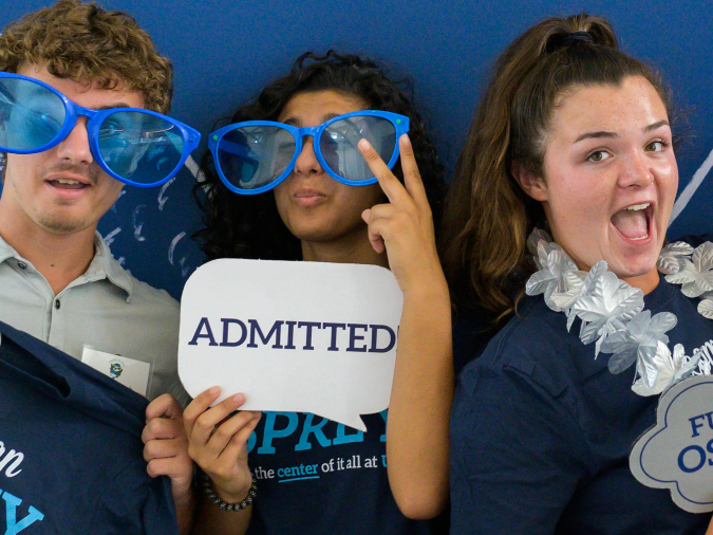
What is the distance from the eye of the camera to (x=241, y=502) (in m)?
1.80

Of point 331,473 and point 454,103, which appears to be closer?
point 331,473

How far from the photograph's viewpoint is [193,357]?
1724 mm

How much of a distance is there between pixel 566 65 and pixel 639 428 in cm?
60

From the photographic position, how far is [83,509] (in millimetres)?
1686

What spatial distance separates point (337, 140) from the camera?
1.85 meters

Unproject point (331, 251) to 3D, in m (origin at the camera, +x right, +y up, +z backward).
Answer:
(-0.05, 0.03, -1.98)

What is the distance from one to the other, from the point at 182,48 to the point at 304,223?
572 mm

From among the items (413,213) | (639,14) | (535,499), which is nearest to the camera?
(535,499)

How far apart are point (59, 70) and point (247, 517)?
84 cm

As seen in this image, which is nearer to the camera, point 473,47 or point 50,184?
point 50,184

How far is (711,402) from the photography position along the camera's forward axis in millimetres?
1434

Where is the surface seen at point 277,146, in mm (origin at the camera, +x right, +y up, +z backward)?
(-144, 225, -1907)

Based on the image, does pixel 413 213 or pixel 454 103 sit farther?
pixel 454 103

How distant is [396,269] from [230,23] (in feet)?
2.73

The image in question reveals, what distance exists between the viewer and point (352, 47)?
2202 millimetres

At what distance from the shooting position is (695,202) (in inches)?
85.6

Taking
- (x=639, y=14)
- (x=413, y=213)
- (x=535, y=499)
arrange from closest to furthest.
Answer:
(x=535, y=499), (x=413, y=213), (x=639, y=14)

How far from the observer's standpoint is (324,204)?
1898 millimetres

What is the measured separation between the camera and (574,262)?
164 centimetres

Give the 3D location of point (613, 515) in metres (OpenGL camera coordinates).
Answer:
(0.39, -0.38, -1.50)

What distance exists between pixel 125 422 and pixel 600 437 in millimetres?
779

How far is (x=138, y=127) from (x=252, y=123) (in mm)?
203
